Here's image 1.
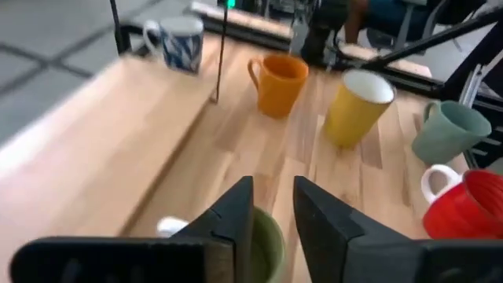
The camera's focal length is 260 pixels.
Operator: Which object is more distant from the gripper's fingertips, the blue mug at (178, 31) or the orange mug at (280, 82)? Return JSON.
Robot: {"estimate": "blue mug"}
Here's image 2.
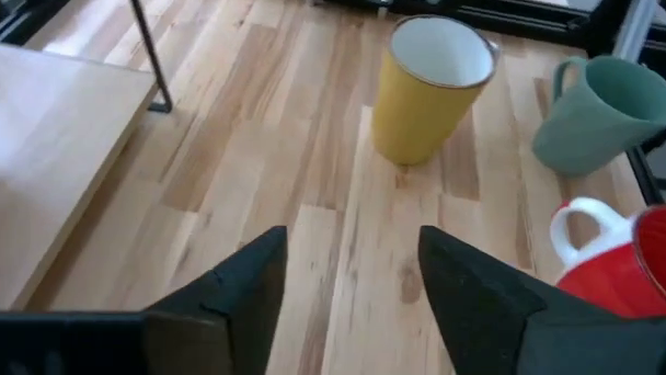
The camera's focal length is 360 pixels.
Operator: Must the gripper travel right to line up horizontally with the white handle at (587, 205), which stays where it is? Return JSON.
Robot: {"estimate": true}
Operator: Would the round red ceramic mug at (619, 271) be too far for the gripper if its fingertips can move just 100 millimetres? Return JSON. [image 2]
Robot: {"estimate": true}
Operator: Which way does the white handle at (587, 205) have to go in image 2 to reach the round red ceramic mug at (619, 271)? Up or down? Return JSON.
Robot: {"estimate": "down"}
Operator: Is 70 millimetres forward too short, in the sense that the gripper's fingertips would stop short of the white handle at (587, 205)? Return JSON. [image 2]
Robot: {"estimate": true}
